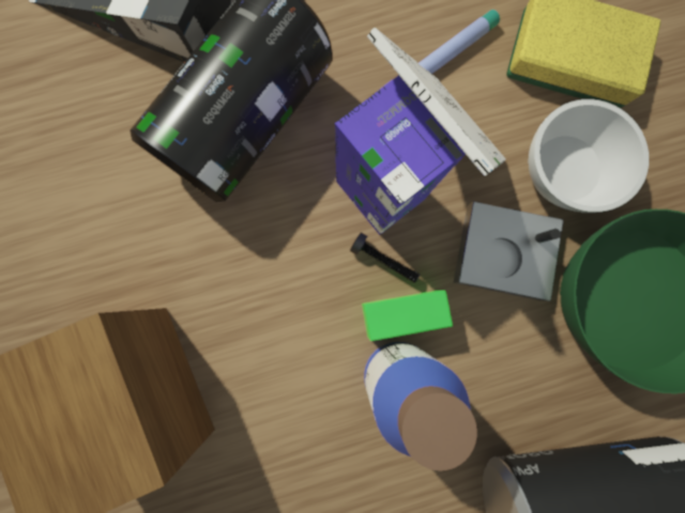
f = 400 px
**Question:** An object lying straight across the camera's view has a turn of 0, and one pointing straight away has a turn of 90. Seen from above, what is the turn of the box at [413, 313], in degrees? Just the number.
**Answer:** 10

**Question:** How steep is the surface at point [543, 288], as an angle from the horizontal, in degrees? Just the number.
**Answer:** 0

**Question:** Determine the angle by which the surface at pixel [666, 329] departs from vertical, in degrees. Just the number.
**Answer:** 90

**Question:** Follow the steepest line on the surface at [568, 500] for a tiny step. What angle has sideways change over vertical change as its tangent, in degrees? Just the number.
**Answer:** 44

